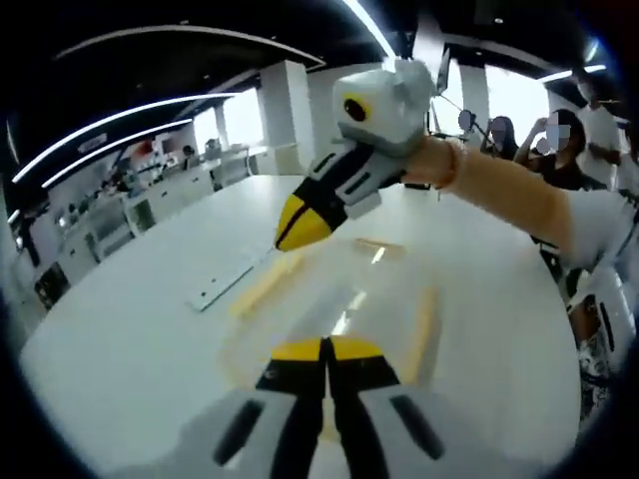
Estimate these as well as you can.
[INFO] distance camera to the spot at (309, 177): 7.9 in
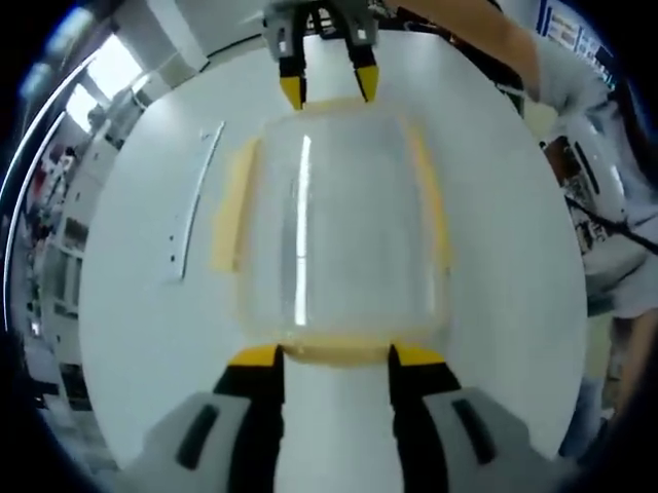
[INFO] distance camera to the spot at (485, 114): 9.8 in
